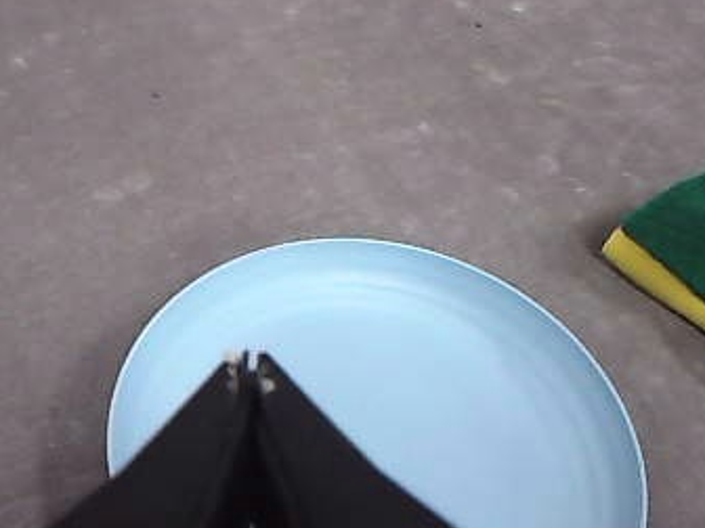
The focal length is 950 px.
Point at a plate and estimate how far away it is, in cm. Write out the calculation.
Location: (496, 422)
Edge pixels: (140, 331), (639, 446)
Size in pixels = √((639 - 140)² + (446 - 331)²) = 512 px
Real size ≈ 20.3 cm
Depth = focal length · real size / size in pixels = 950 · 20.3 / 512 = 37.7 cm
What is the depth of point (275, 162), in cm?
52.1
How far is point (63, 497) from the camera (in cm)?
36.3
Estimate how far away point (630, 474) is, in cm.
36.8
